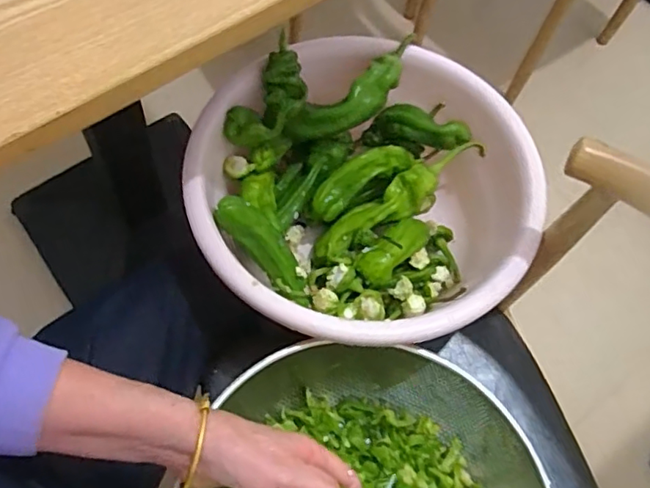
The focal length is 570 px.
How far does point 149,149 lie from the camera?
19.99 inches

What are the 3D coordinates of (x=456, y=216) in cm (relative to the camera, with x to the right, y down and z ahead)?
(15.0, -3.2, 67.8)

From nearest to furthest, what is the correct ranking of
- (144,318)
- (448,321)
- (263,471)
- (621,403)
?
(263,471)
(448,321)
(144,318)
(621,403)

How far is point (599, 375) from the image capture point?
105.4 cm

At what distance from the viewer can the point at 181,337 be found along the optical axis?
55.4 centimetres

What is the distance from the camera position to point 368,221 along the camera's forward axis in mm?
613

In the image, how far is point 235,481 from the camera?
13.65 inches

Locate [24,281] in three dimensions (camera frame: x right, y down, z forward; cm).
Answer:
(-28.6, 3.6, 51.6)

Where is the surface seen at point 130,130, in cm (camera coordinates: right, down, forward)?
(-17.5, -10.1, 49.7)

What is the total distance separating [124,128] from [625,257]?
2.990 feet

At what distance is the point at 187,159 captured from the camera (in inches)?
20.52

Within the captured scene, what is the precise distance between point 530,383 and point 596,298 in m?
0.535

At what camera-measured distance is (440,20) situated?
5.176 feet

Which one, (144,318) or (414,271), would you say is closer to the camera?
(144,318)

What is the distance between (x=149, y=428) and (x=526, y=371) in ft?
1.384

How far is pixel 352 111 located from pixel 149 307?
0.947 feet

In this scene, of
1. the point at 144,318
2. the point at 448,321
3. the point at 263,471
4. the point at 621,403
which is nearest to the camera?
the point at 263,471

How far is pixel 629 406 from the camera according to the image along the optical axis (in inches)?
40.26

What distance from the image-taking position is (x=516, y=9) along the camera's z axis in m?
1.540

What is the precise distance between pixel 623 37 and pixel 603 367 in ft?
2.480

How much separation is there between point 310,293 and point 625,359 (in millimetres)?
739

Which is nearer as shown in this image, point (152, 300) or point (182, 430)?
point (182, 430)

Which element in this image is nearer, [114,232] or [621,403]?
[114,232]
